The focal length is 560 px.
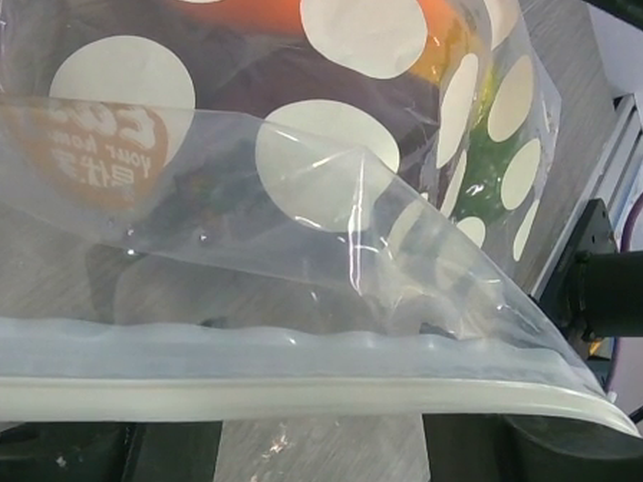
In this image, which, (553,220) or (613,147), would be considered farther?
(613,147)

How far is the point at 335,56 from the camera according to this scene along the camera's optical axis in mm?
122

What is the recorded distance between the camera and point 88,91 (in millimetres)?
112

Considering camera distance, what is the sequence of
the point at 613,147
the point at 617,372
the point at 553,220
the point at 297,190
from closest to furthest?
the point at 297,190 < the point at 553,220 < the point at 617,372 < the point at 613,147

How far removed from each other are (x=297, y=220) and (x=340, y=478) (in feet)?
0.514

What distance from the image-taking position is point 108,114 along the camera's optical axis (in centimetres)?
11.1

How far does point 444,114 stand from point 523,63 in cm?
5.7

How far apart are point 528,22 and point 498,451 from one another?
420 millimetres

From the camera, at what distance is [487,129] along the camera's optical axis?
0.528ft

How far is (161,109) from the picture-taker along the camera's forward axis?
111 mm

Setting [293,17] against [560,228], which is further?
[560,228]

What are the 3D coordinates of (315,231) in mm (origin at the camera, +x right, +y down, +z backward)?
(-1, -2, -109)

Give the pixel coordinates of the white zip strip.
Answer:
[230,396]

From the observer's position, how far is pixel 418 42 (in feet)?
0.430

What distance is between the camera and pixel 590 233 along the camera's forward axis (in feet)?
1.474

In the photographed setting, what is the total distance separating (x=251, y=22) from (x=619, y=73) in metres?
0.616

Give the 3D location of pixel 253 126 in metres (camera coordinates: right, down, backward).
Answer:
(-0.013, -0.022, -0.110)

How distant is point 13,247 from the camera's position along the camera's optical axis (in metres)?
0.149
